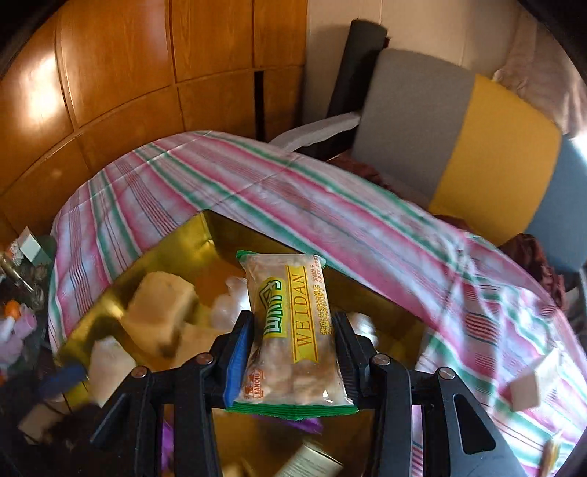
The spot at x=310, y=90 is how far from the camera? Answer in inches. Digits only.
40.5
The spot at x=343, y=259 is how far from the camera? Answer in inches. Digits only.
10.6
The spot at x=344, y=90 is how far from the camera? Answer in inches. Digits only.
29.4
The spot at x=389, y=110 is how far from the camera? Answer in inches. Digits only.
25.3
The spot at x=137, y=305 is how far from the camera? Answer in inches. Digits only.
6.8
